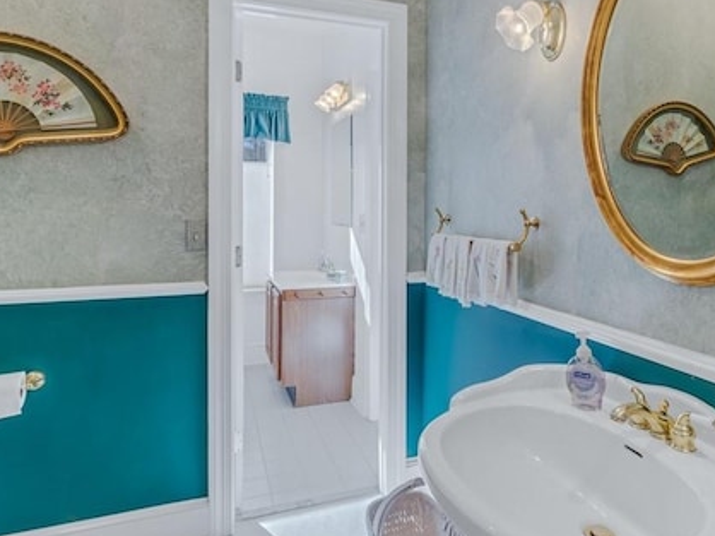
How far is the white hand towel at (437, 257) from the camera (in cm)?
199.9
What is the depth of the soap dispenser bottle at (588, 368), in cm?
114.6
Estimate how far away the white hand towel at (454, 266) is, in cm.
182.5
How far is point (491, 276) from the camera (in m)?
1.637
